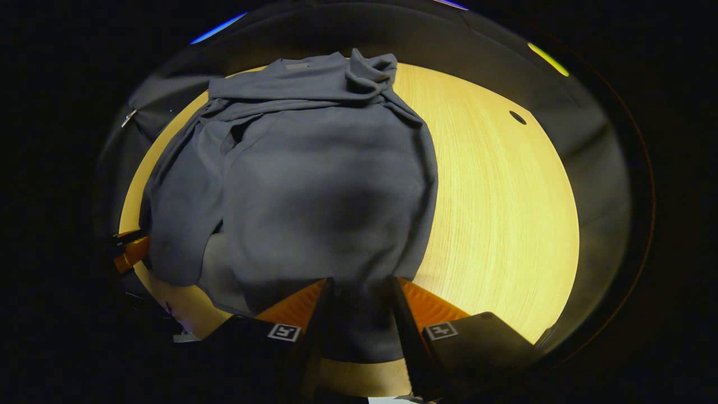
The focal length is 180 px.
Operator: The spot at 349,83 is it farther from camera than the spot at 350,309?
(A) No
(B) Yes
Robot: B
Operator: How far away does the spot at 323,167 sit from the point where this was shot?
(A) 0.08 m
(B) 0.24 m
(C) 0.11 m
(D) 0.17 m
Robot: D
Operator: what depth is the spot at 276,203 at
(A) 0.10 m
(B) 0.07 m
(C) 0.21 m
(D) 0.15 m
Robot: D
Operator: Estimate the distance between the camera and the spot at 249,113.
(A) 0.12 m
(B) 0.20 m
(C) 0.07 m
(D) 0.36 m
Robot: B
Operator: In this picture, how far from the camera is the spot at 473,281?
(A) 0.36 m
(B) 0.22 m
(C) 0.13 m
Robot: C
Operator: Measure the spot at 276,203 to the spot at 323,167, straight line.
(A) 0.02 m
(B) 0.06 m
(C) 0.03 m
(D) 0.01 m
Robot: B
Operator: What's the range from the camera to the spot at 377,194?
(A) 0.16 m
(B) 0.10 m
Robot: A
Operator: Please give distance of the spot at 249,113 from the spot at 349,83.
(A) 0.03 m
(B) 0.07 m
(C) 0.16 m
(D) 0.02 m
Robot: C
